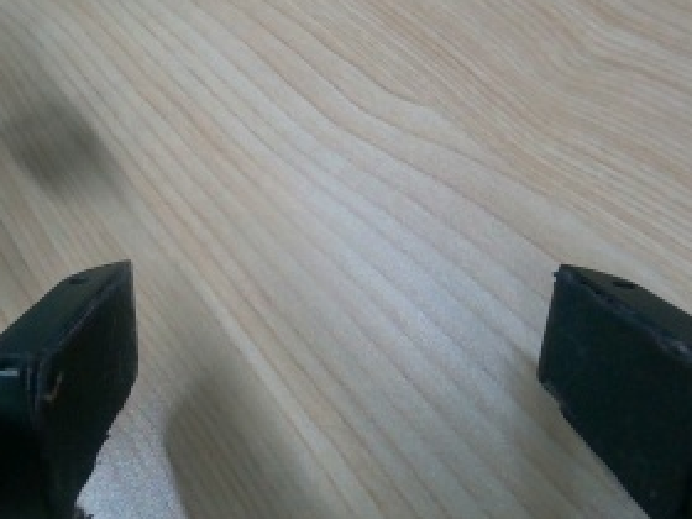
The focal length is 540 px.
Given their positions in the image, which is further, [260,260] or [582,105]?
[582,105]

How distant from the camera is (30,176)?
0.14 m

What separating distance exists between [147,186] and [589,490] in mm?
120

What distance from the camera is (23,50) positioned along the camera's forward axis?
0.17 metres

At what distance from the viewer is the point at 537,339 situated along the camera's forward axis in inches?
4.45

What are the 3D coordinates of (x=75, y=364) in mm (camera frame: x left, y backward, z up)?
(32, -60, -12)

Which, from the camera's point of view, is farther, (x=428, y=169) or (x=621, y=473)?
(x=428, y=169)

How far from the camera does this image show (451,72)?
15.7cm

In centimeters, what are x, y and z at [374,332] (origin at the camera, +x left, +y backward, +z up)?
(-0.6, -11.5, -1.5)

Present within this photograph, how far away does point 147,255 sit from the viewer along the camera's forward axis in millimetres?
127

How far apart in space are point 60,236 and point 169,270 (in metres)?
0.03

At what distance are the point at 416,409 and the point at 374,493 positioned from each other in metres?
0.02

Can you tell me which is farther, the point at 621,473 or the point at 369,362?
the point at 369,362

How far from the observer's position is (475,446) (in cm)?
10.2

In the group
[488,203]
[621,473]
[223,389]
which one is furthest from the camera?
[488,203]

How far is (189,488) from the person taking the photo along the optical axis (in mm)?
98

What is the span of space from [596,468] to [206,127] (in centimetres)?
12.3

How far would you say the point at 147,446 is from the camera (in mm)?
102

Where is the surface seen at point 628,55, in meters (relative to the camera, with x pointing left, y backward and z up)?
(-0.077, -0.158, 0.056)

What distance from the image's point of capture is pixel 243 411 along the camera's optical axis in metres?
0.11

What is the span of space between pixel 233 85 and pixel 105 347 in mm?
110

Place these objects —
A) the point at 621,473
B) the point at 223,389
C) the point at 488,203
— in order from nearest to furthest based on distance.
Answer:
the point at 621,473 < the point at 223,389 < the point at 488,203

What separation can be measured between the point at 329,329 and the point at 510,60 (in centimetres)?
9.7
